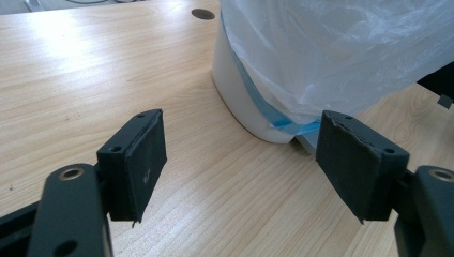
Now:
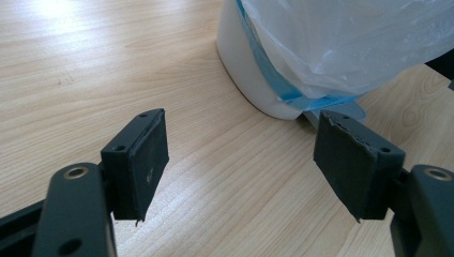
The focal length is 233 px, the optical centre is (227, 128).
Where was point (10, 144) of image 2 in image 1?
[22, 179]
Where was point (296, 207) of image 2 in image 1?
[291, 229]
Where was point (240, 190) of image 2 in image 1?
[237, 214]
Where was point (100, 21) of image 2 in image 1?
[104, 58]
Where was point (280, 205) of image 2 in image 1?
[276, 227]
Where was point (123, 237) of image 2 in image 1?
out of view
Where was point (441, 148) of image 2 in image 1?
[433, 164]
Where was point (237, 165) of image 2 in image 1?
[234, 190]
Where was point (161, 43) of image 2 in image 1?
[160, 75]
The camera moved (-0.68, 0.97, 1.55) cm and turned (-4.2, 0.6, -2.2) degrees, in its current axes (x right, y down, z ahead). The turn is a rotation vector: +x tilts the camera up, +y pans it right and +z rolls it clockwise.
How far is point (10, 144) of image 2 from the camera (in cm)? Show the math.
In image 1: (22, 179)
Lens distortion: small
Corrected for the turn = (22, 179) rotated by (4.2, -0.6, 2.2) degrees = (19, 154)
Disparity in y = 154 - 144 = 10 px
Pixels from centre = 154 - 128 = 26 px
Depth = (focal length * move down - pixels from centre * move ahead) / disparity = (233 * 0.97 - 26 * 1.55) / 10 = (226.01 - 40.3) / 10 = 185.71 / 10 = 18.6 cm
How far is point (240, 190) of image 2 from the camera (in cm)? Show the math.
In image 1: (237, 214)
Lens distortion: small
Corrected for the turn = (237, 214) rotated by (4.2, -0.6, 2.2) degrees = (231, 195)
Disparity in x = 231 - 240 = -9 px, too small to triangulate
Estimated depth ~ 20.1 cm
